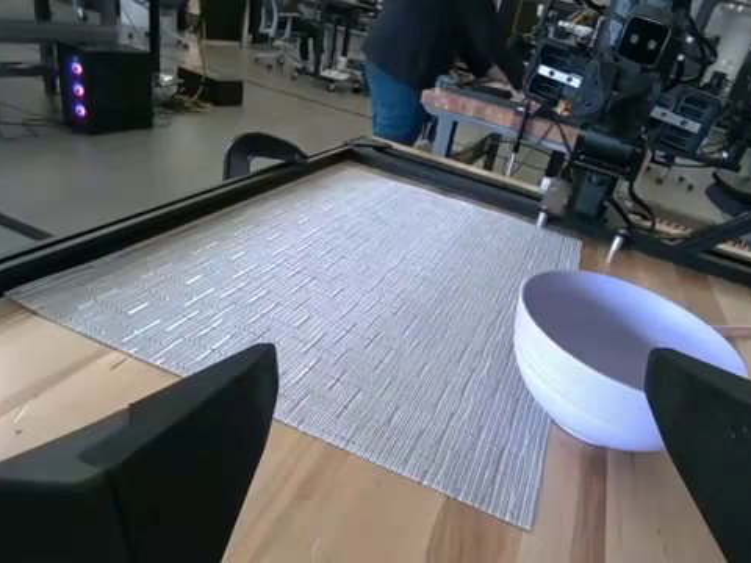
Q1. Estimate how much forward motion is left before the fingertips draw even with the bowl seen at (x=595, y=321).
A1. Something like 25.2 centimeters.

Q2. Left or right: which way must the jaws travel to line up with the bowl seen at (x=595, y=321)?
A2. Right.

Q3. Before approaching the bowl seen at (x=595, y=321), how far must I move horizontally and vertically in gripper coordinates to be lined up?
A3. It's 11.6 centimeters to the right and 9.9 centimeters down in the gripper's frame.

